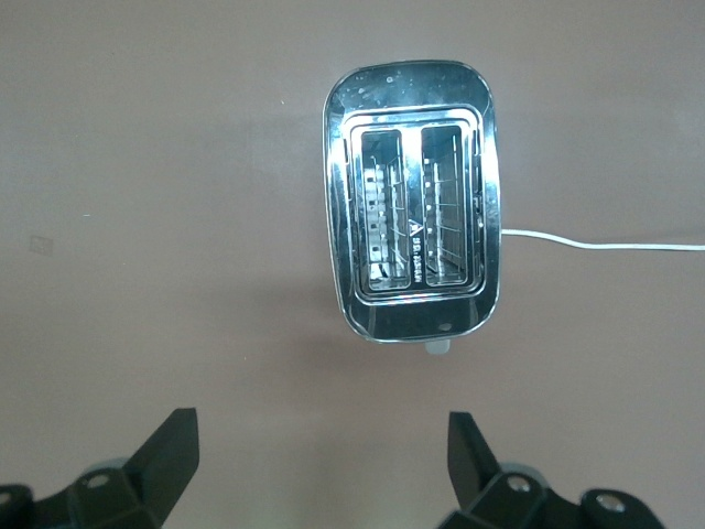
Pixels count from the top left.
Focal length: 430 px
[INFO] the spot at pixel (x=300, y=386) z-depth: 59.2 cm
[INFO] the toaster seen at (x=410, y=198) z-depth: 37.5 cm
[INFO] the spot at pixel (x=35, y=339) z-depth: 57.4 cm
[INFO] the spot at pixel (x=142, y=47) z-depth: 52.1 cm
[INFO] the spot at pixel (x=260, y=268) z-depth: 56.5 cm
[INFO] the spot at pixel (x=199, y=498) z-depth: 61.4 cm
